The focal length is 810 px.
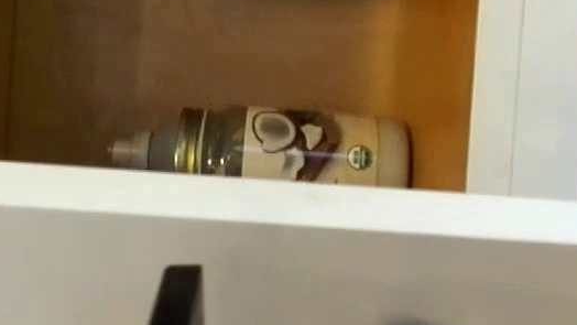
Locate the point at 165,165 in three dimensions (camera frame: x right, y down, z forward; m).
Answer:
(-0.080, 0.002, 0.521)

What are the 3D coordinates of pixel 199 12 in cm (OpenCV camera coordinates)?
(-6.8, -11.3, 61.7)

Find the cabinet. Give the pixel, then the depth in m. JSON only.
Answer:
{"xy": [502, 26], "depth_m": 0.351}

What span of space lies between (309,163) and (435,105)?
0.260ft

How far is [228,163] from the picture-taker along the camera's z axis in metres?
0.470

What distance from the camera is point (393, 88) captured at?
1.915ft

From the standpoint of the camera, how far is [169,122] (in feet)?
2.010

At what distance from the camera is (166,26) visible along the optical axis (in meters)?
0.615

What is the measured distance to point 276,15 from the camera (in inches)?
24.33

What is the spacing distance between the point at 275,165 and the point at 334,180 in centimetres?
3.4

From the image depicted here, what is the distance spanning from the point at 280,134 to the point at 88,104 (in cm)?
20.3

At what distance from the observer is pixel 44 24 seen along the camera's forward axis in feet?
2.008

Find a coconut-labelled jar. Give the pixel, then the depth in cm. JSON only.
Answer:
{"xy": [314, 145], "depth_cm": 46.7}

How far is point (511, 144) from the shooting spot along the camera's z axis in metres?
0.347

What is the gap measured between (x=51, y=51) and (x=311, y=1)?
20.0 cm

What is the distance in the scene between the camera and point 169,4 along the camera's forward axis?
616mm
